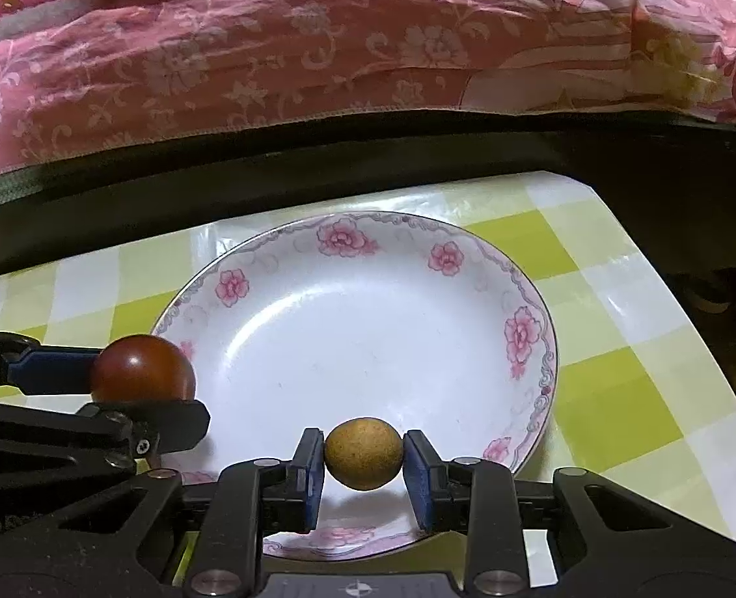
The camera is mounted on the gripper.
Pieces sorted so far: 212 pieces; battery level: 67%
**Question:** Let me know the depth of the plate at (358, 334). Answer in a sentence.
**Answer:** The plate at (358, 334) has a depth from the camera of 0.234 metres.

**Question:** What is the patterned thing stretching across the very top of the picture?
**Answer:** Pink floral fabric

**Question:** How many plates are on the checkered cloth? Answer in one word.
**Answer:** One

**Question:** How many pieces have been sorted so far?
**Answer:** So far, 212 pieces have been sorted.

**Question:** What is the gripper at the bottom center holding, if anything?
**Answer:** It is holding a small, round yellow-brown object that looks like a fruit.

